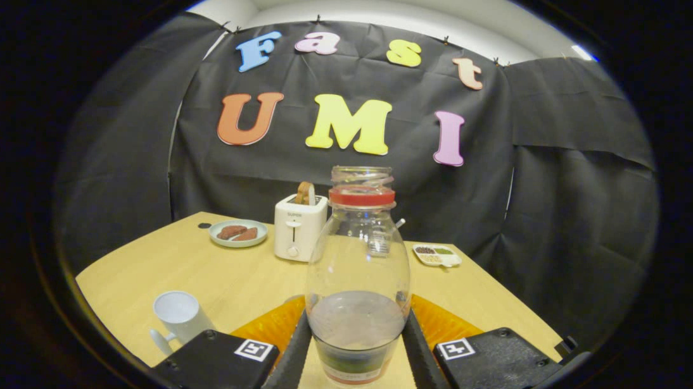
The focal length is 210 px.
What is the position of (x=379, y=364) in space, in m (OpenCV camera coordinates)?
(0.021, 0.129, 0.091)

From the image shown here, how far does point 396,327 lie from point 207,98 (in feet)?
4.109

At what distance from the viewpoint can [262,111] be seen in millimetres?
824

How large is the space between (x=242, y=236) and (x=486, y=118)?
47.45 inches

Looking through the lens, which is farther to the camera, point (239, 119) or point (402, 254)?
point (239, 119)

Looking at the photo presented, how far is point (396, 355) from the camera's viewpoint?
8.24 inches

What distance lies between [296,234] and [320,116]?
603 millimetres

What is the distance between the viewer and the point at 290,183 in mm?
830

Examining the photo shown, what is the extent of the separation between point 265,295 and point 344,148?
26.42 inches

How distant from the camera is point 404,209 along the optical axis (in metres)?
0.838

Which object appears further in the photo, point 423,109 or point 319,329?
point 423,109

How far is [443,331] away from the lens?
2.93 inches

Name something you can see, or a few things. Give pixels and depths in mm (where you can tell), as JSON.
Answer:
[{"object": "cup", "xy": [180, 317]}, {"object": "toaster", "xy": [298, 226], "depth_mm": 473}, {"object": "small tray", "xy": [437, 254], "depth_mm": 594}, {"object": "bottle", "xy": [357, 277], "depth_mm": 87}, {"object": "plate", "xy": [237, 232], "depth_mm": 596}]

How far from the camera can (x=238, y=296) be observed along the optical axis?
1.024ft

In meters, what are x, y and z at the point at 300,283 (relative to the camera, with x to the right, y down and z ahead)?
(-0.101, 0.216, 0.398)

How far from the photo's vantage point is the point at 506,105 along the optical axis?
79.3cm

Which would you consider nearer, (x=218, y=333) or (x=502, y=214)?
(x=218, y=333)

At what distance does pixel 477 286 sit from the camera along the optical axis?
417 millimetres
